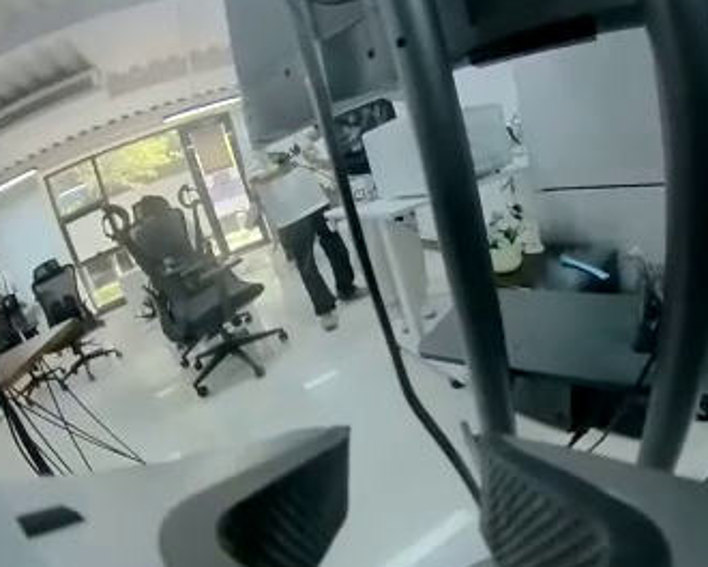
As seen in the photo, which lies farther from the camera: pixel (329,394) or pixel (447,400)?
Pixel (329,394).

Depth estimate for pixel (400,200), please.
1.07 m.

Judging from the image, how far is pixel (447,400) from pixel (329,394)?
0.57 m.

From the camera, how far is pixel (245,383)?
1.86 m.

